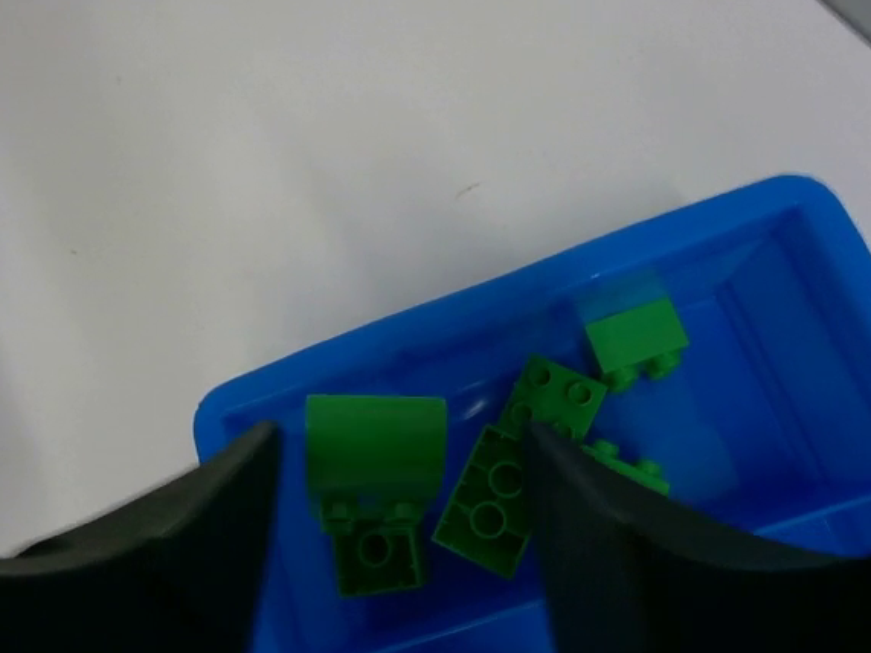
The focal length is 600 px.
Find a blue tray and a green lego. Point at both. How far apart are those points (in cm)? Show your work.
Blue tray: pixel (763, 432), depth ≈ 22.2 cm
Green lego: pixel (646, 336), depth ≈ 21.3 cm
Difference in the image plane ≈ 6.0 cm
Depth difference = 22.2 − 21.3 = 0.9 cm
Straight-line distance = √(difference in the image plane² + depth difference²) = √(6.0² + 0.9²) = 6.1 cm
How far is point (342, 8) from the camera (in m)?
0.32
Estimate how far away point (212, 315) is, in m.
0.29
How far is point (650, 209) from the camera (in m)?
0.26
